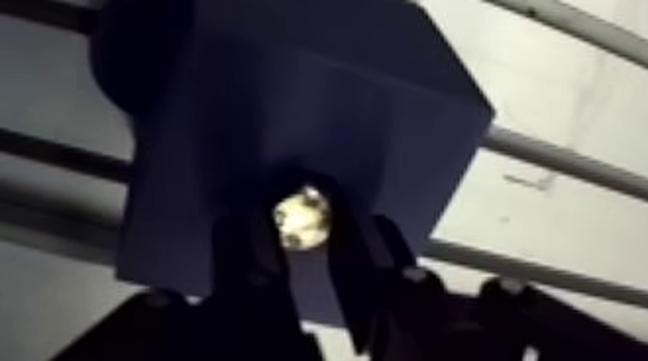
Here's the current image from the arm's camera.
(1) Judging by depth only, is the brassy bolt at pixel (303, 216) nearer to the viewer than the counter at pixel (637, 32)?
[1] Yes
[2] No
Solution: [1] Yes
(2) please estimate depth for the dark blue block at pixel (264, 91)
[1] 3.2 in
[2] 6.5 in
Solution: [2] 6.5 in
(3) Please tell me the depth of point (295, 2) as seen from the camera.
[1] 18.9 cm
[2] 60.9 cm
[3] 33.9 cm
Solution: [1] 18.9 cm
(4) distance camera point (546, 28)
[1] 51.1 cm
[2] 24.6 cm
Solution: [2] 24.6 cm
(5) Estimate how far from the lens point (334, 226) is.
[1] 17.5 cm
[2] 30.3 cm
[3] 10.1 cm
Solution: [1] 17.5 cm
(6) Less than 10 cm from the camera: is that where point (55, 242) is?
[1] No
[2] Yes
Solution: [1] No
